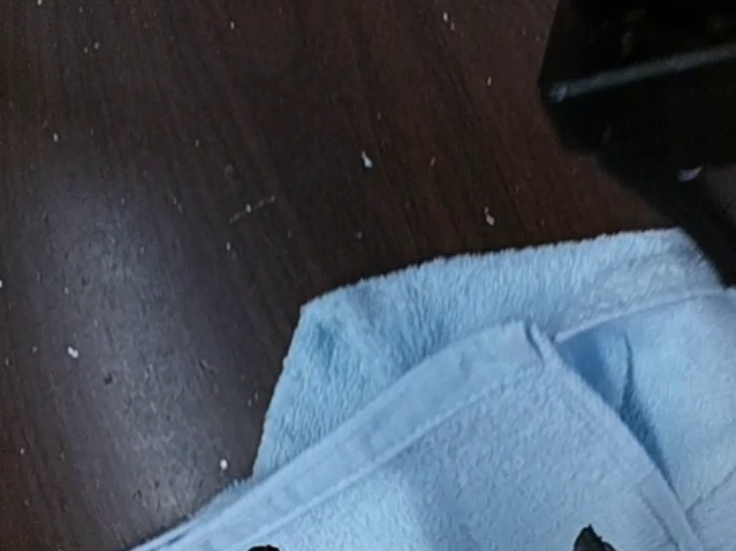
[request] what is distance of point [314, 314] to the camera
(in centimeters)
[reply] Around 17.4 centimeters
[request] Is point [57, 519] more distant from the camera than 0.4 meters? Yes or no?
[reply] No
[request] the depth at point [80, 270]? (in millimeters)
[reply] Around 193 millimeters
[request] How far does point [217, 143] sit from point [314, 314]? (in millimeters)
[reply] Around 78 millimeters
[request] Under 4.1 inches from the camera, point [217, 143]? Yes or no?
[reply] No
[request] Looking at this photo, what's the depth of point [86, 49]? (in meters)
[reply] Around 0.213 meters
